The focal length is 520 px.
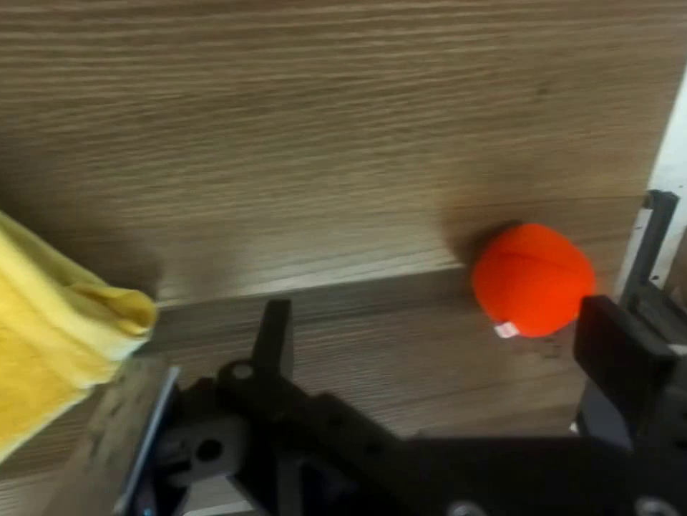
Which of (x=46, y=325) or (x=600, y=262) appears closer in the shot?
(x=46, y=325)

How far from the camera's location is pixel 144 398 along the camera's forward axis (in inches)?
4.10

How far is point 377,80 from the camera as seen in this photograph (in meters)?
0.208

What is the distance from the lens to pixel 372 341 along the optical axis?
0.935ft

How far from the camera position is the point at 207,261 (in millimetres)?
242

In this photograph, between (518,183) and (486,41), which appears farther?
(518,183)

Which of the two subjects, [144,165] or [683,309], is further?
[683,309]

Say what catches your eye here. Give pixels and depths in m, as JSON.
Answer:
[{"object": "small white label", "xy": [506, 330], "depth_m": 0.246}]

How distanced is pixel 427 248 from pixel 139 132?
0.138 meters

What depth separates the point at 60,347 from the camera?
0.227 meters

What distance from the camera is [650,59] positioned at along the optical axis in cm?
22.2

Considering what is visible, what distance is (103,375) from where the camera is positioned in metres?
0.233

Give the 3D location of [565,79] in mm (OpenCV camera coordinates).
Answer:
(94, -75, 221)

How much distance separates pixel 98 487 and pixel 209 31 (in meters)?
0.159

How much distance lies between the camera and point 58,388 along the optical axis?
0.773ft

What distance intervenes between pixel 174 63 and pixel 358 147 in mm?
78

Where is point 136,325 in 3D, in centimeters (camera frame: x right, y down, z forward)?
(-9.0, 3.0, 23.0)

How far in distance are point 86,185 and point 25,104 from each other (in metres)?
0.036
